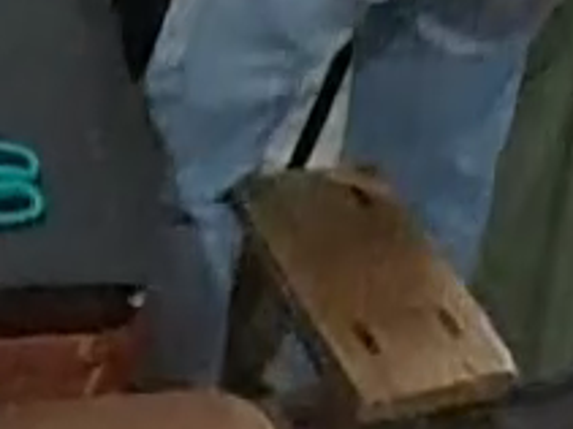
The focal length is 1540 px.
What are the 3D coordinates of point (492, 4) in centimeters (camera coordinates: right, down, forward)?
(21.9, -22.3, 164.1)

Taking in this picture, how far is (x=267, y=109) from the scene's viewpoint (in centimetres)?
173.9

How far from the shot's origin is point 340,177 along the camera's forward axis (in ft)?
5.872

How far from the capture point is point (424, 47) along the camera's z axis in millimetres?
1707

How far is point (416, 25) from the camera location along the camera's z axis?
164.7cm

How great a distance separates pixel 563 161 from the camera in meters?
2.199

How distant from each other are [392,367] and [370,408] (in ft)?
0.155

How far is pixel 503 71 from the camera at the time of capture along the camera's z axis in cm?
183.7

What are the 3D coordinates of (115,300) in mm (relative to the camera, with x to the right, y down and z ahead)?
(-114, 57, 1028)

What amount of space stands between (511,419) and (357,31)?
0.869 metres

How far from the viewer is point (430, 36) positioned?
1686mm

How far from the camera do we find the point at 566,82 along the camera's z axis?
7.053ft

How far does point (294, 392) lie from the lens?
2.164 meters

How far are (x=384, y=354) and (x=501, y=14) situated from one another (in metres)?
0.434

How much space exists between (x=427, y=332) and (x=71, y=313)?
551 millimetres

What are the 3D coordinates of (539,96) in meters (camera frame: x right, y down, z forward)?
(0.342, -0.160, 2.103)

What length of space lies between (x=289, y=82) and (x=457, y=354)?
38.7 cm
